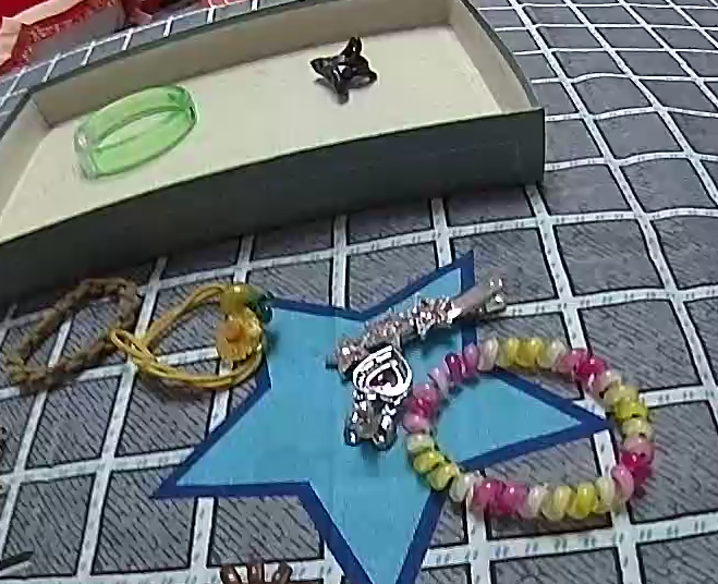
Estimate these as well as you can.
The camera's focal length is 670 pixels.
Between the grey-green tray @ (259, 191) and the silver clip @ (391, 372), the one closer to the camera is the silver clip.
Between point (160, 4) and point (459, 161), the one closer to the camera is point (459, 161).
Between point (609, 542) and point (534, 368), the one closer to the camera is point (609, 542).
